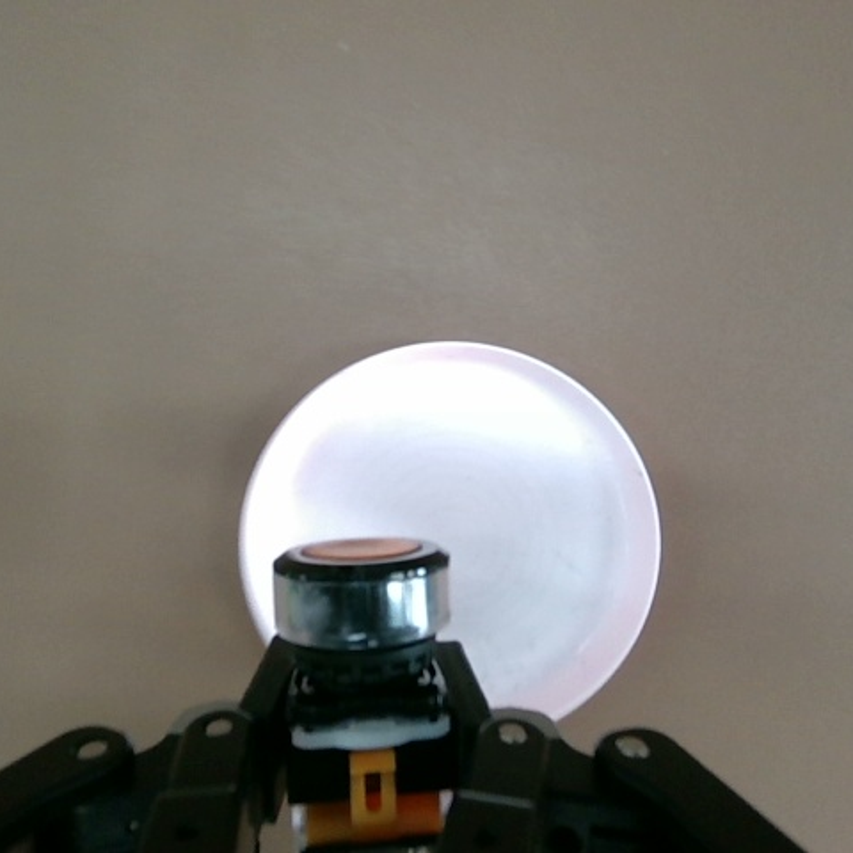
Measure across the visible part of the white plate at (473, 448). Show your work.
True size ≈ 18.4 cm
Edge pixels: (260, 458), (656, 573)
Apparent size = √((656 - 260)² + (573 - 458)²) = 412 px
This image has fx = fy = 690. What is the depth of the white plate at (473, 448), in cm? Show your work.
Depth = focal length × true size / apparent size = 690 × 18.4 / 412 = 30.8 cm
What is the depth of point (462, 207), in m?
0.30
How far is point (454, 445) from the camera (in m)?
0.31
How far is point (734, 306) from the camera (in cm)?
30.4
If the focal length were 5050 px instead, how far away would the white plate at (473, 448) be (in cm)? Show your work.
Depth = focal length × true size / apparent size = 5050 × 18.4 / 412 = 225.5 cm
